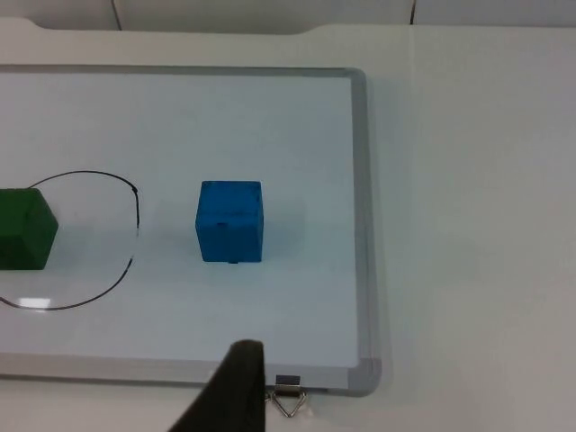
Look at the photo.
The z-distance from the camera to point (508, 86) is 61.4 centimetres.
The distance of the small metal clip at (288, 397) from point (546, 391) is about 18.2 centimetres.
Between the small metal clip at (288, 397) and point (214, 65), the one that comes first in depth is the small metal clip at (288, 397).
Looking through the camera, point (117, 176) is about 53.8 centimetres away.
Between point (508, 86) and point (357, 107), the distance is 17.3 centimetres.
